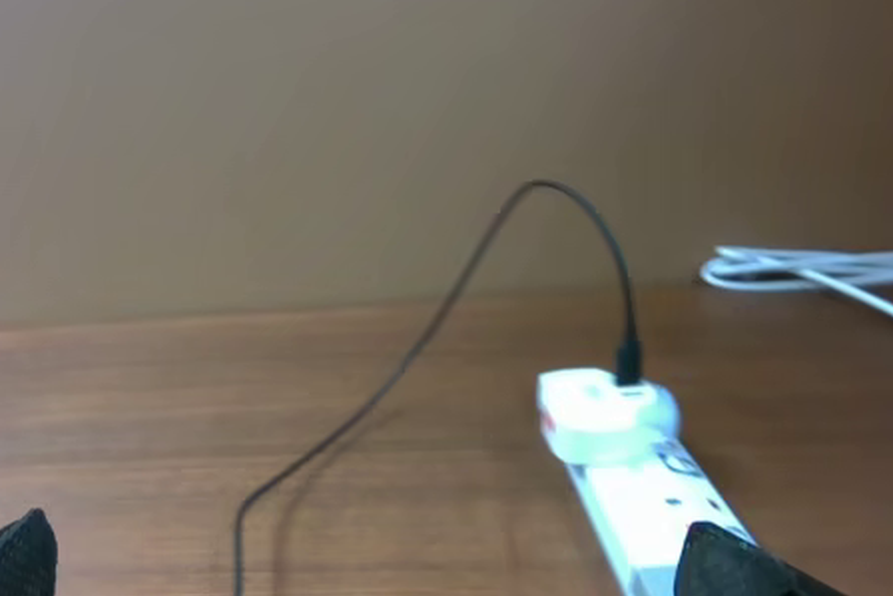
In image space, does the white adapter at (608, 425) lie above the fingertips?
Yes
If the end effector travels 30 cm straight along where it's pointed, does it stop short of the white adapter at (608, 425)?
No
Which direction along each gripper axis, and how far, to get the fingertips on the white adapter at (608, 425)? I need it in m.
0.128 m to the right, 0.126 m down, 0.219 m forward
